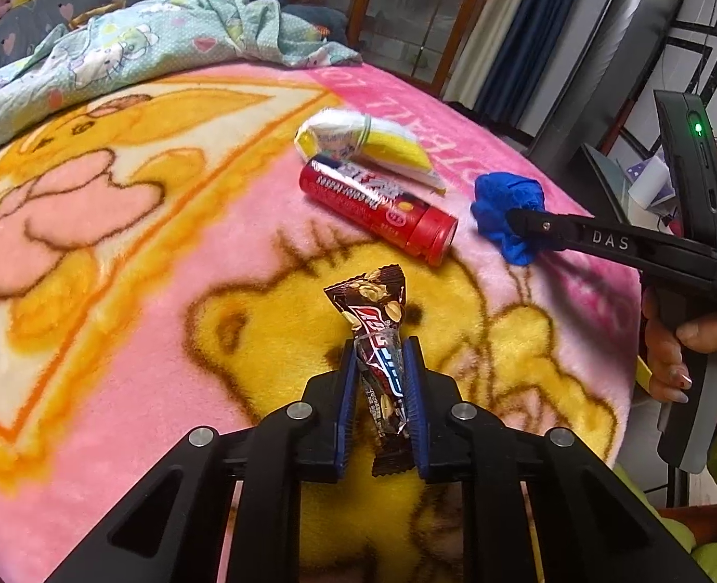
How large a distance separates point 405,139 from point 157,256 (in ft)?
0.585

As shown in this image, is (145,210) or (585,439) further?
(145,210)

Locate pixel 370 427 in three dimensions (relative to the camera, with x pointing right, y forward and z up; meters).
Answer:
(0.004, 0.118, -0.053)

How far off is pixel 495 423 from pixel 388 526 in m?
0.067

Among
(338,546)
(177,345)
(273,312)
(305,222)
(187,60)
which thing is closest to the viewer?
(338,546)

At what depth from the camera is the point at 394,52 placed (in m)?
1.963

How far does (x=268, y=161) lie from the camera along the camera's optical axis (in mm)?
208

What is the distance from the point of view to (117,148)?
0.615 feet

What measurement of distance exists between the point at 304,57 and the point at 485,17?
1.813 metres

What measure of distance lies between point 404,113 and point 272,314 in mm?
286

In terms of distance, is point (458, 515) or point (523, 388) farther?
point (523, 388)

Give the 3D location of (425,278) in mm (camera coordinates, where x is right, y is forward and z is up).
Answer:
(37, 174, 7)

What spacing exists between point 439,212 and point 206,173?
152mm

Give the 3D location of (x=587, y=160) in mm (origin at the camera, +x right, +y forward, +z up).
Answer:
(935, 985, 531)

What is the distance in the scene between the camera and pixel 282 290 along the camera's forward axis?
0.490ft

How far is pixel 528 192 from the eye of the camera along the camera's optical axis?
193 mm

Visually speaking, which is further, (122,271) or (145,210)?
(145,210)

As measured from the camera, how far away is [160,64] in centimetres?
26.5

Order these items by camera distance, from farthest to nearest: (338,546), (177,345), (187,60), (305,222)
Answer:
(187,60) → (305,222) → (177,345) → (338,546)

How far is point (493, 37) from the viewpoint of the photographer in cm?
136.0

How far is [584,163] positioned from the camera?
3.302 feet

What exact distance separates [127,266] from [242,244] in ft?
0.216

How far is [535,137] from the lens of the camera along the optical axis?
5.411 ft
